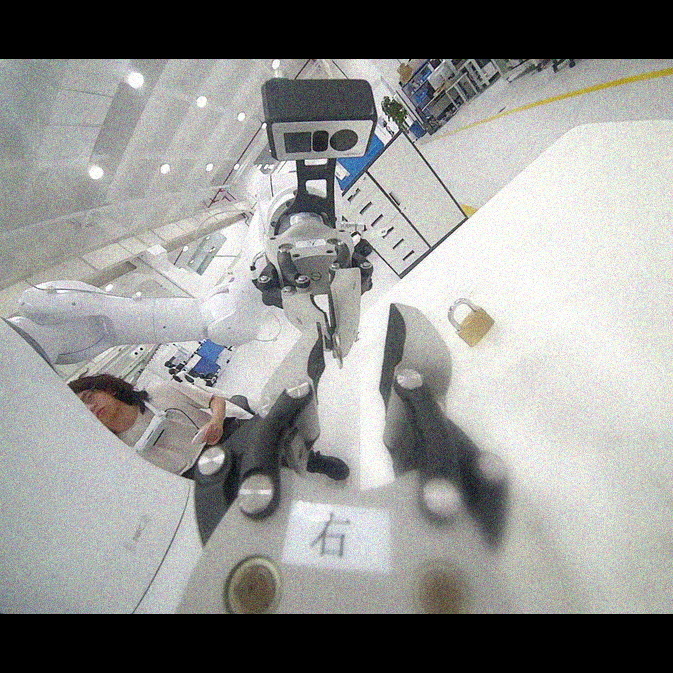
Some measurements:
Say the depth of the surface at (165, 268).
483 cm
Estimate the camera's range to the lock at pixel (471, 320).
31 cm
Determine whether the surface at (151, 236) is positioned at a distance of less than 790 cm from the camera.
Yep
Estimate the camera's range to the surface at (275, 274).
20 cm
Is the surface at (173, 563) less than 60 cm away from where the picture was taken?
Yep
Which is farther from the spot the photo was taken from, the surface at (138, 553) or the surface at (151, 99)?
The surface at (151, 99)
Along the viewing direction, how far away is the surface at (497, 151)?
257 cm
